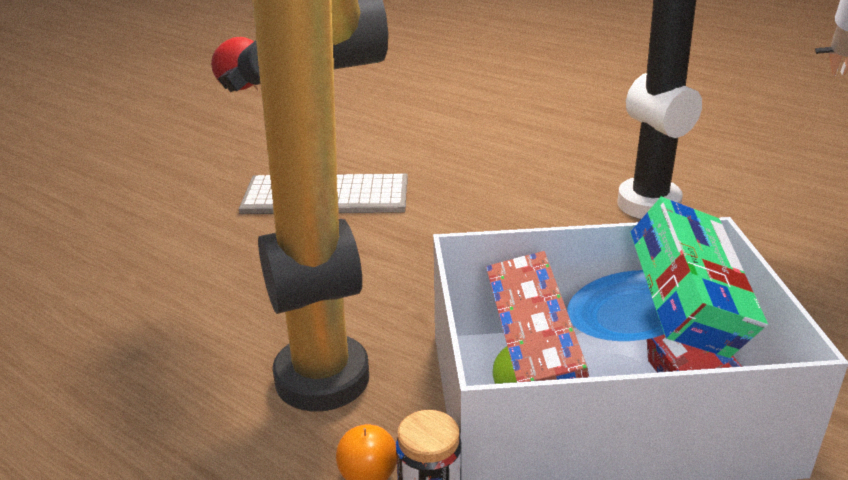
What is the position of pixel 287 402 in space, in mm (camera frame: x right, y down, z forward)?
(-174, 207, 1021)

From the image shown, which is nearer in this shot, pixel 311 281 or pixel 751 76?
pixel 311 281

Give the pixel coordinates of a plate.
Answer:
(616,308)

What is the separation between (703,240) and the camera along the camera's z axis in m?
0.943

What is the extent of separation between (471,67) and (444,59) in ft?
0.313

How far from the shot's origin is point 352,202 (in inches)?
56.90

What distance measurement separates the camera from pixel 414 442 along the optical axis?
80.0 centimetres

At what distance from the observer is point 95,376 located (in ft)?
3.548

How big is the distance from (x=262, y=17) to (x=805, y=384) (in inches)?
25.85

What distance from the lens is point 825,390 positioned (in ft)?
2.750

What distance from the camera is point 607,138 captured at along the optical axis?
1.697m

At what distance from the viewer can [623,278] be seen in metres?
1.065

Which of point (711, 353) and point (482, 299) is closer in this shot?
point (711, 353)

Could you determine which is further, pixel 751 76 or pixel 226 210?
pixel 751 76

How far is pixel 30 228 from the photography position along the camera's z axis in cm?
142.2

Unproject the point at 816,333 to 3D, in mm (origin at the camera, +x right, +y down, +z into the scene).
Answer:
(425, 101, 867)

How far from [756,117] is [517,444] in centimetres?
123.1

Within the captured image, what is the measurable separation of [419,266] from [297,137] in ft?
1.716
